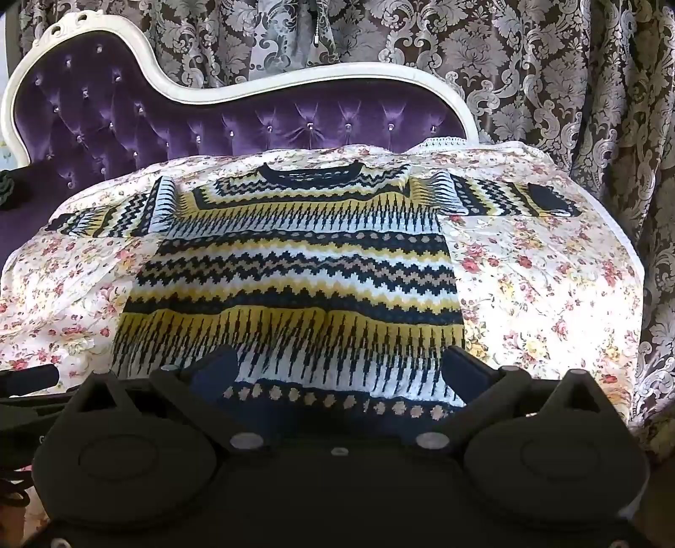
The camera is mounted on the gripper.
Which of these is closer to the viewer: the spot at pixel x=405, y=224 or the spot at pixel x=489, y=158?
the spot at pixel x=405, y=224
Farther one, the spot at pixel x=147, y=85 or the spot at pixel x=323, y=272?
the spot at pixel x=147, y=85
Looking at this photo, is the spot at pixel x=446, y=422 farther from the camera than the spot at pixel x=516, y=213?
no
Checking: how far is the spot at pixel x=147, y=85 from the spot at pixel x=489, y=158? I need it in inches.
approx. 33.5 inches
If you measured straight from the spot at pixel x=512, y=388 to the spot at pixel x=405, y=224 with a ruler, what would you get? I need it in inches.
approx. 13.6 inches
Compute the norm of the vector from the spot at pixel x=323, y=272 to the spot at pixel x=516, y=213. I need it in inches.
approx. 13.1 inches
